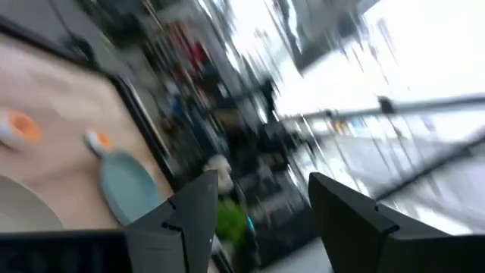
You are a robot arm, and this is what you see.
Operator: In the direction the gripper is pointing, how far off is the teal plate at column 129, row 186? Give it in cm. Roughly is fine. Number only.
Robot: 31
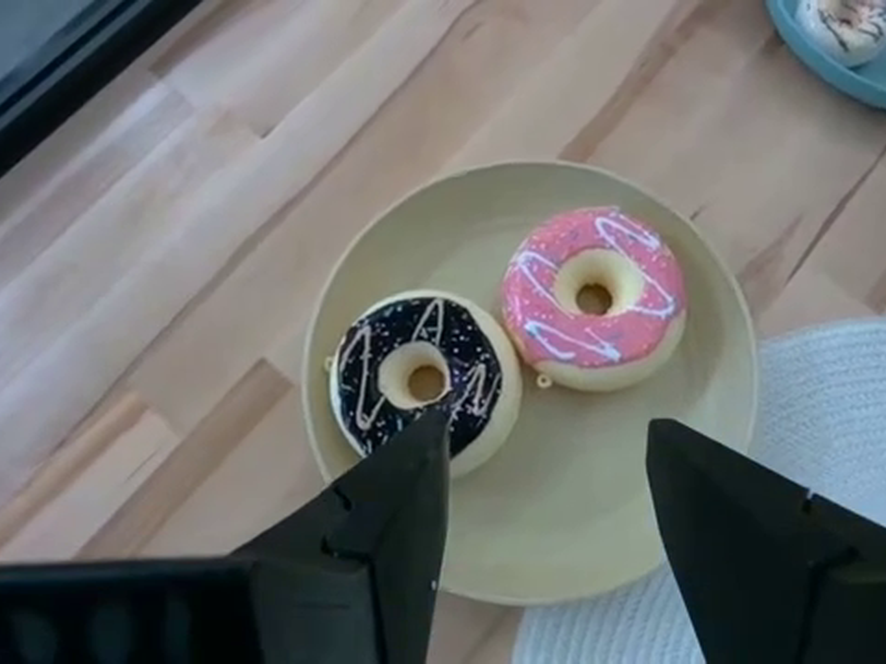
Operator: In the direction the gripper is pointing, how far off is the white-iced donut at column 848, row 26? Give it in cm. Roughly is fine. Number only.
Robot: 24
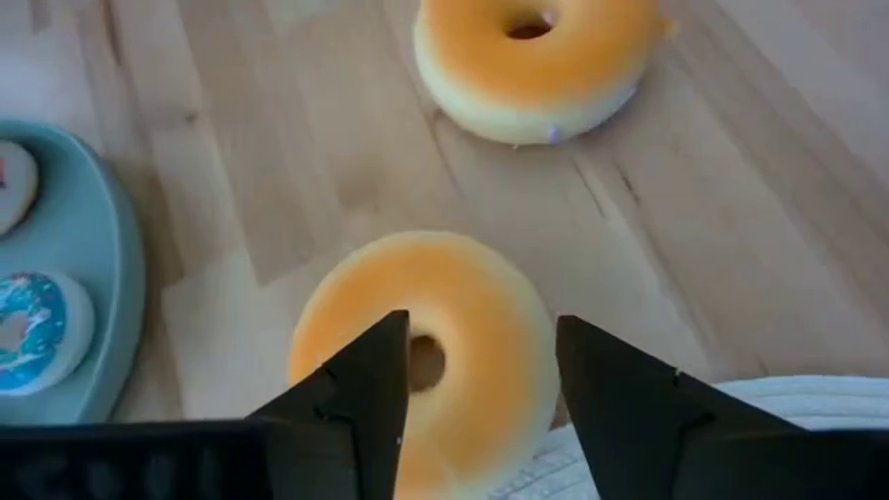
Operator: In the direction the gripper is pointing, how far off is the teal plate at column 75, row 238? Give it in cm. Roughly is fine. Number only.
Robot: 9
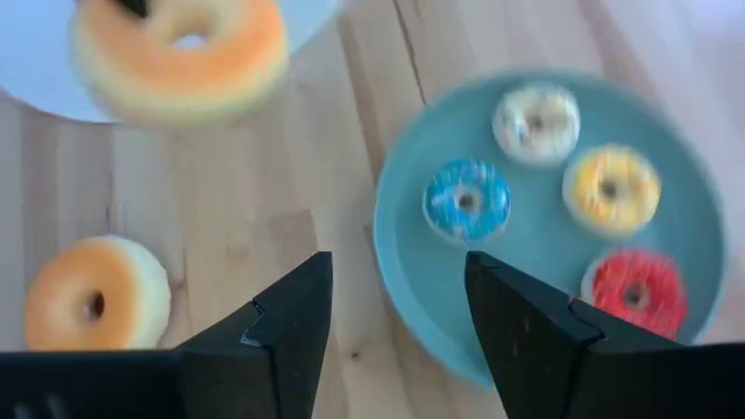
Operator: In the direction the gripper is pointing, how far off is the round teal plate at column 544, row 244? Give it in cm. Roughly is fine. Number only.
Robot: 10
